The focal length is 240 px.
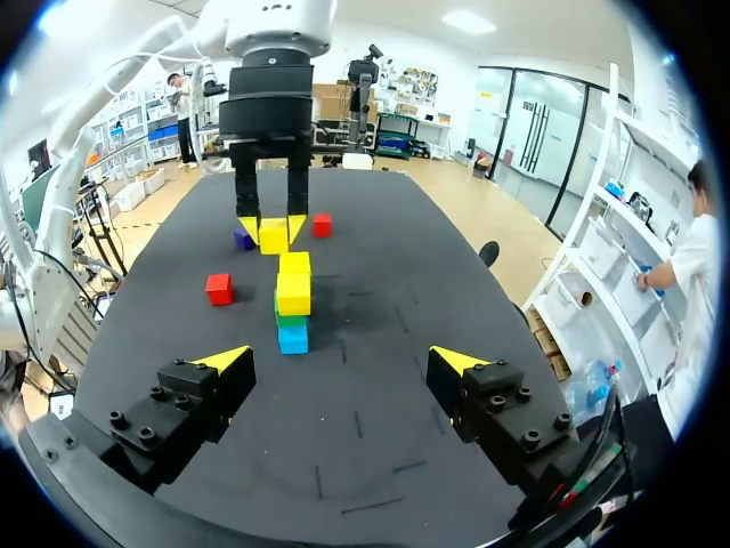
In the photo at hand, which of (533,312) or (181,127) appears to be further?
(181,127)

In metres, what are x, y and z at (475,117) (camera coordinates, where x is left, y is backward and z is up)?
(-2.666, -3.906, 3.171)

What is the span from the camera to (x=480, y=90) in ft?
11.37

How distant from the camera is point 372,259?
0.40 metres

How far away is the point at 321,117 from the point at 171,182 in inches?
95.05

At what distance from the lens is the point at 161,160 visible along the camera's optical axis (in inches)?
124.97

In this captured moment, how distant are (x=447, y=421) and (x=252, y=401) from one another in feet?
0.67

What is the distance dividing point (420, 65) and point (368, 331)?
16.407ft

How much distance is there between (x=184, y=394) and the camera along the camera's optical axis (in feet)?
0.18

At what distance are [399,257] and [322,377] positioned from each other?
0.24m

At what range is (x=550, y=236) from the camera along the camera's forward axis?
91.10 inches

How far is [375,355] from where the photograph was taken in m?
0.26

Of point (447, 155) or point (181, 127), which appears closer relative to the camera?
point (181, 127)

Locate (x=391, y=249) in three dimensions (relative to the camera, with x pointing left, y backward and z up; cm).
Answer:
(-7.4, -42.4, 2.9)

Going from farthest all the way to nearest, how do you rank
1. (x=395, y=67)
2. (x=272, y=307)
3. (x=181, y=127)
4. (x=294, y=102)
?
(x=395, y=67) → (x=181, y=127) → (x=272, y=307) → (x=294, y=102)

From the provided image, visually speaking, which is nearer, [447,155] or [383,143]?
[383,143]

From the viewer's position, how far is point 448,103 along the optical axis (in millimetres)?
3750

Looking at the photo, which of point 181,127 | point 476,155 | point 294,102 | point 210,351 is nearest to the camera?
point 294,102

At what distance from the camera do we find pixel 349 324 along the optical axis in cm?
29.3

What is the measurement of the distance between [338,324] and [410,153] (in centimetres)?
427.9

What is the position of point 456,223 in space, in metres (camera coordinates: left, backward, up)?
(-1.037, -2.156, 0.414)

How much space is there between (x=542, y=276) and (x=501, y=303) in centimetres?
196.8

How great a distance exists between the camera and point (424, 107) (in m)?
3.81
